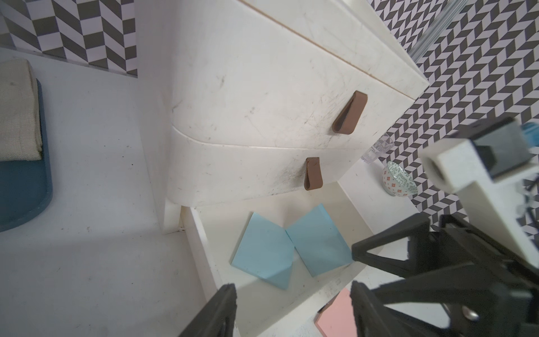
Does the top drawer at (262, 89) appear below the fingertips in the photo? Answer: No.
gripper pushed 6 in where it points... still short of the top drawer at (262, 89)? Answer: no
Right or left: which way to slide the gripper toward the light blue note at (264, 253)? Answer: Should be left.
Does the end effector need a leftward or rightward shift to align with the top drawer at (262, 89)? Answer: Left!
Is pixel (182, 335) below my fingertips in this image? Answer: Yes.
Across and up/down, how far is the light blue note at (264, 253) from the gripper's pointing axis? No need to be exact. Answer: Shift 3 cm left and 12 cm down.
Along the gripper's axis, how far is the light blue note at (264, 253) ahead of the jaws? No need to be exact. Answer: That'd be 13 cm.
